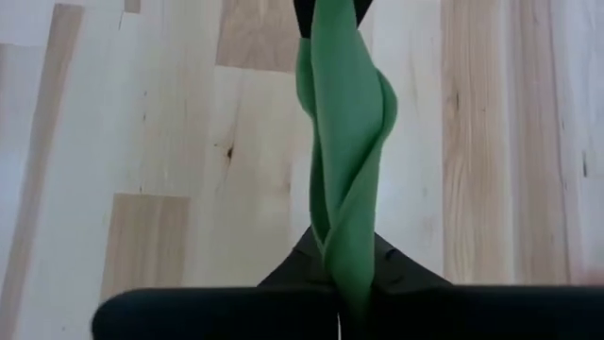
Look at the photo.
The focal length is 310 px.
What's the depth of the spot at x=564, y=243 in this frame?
17.8 centimetres
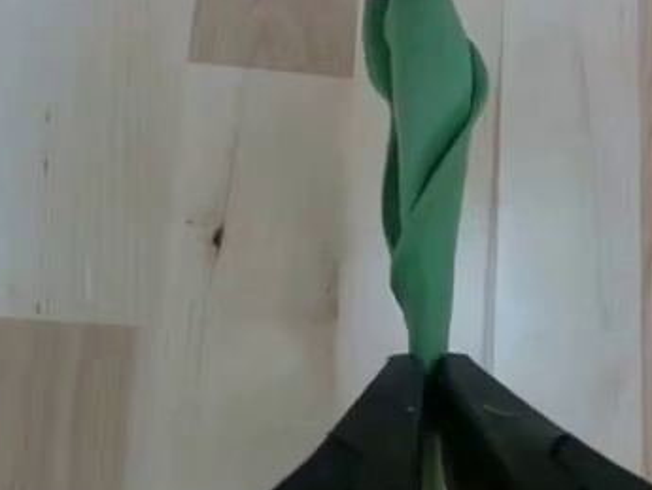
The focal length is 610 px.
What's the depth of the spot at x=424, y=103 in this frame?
10.5 centimetres
